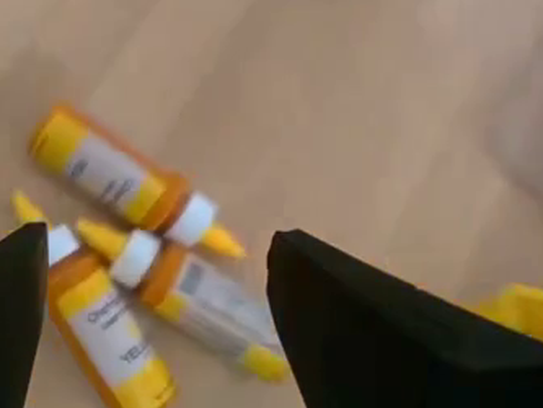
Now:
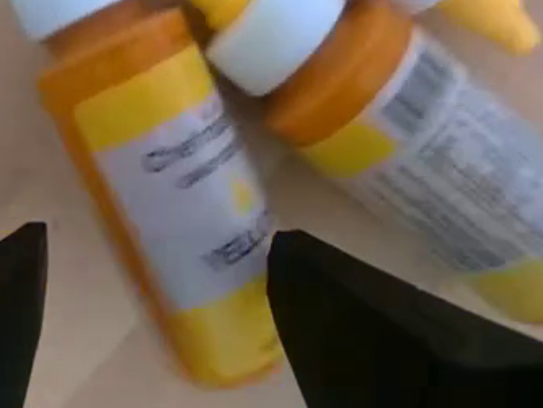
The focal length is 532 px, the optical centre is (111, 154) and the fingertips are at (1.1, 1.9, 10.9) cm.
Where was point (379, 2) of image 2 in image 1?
[172, 244]
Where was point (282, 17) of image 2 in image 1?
[135, 254]
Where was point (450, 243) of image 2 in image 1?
[222, 343]
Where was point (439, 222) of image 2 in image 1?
[214, 334]
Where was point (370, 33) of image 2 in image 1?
[170, 257]
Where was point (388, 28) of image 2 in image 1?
[177, 254]
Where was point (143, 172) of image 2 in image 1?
[87, 322]
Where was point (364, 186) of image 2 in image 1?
[180, 321]
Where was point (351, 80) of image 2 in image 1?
[166, 277]
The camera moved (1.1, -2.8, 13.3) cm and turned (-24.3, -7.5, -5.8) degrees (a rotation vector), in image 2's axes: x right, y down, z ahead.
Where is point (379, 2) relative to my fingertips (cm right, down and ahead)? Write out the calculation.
In image 1: (172, 244)
Lens distortion: small
With the camera's turn undone = (172, 244) rotated by (24.3, 7.5, 5.8) degrees = (249, 24)
Disparity in x = 249 - 379 = -130 px
Pixels from centre = 249 - 111 = 138 px
Depth = (focal length · move right - pixels from centre · move ahead) / disparity = (532 · 1.1 - 138 · 13.3) / (-130) = (585.2 - 1835.4) / (-130) = -1250.2 / (-130) = 9.6 cm
Right of the camera = (x - centre x) · depth / focal length = (379 - 111) · 9.6 / 532 = 4.8 cm
Down from the camera = (y - centre y) · depth / focal length = (2 - 154) · 9.6 / 532 = -2.7 cm
From the fingertips = (right, down, depth) - fingertips = (4.8, -2.7, 9.6) - (1.1, 1.9, 10.9) = (3.7, -4.6, -1.3) cm
Is that point where the fingertips would close? no
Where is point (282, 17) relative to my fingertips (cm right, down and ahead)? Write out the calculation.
In image 1: (135, 254)
Lens distortion: small
With the camera's turn undone = (135, 254) rotated by (24.3, 7.5, 5.8) degrees = (208, 30)
Disparity in x = 208 - 282 = -74 px
Pixels from centre = 208 - 111 = 97 px
Depth = (focal length · move right - pixels from centre · move ahead) / disparity = (532 · 1.1 - 97 · 13.3) / (-74) = (585.2 - 1290.1) / (-74) = -704.9 / (-74) = 9.5 cm
Right of the camera = (x - centre x) · depth / focal length = (282 - 111) · 9.5 / 532 = 3.1 cm
Down from the camera = (y - centre y) · depth / focal length = (17 - 154) · 9.5 / 532 = -2.4 cm
From the fingertips = (right, down, depth) - fingertips = (3.1, -2.4, 9.5) - (1.1, 1.9, 10.9) = (2.0, -4.3, -1.4) cm
Is that point where the fingertips would close? no
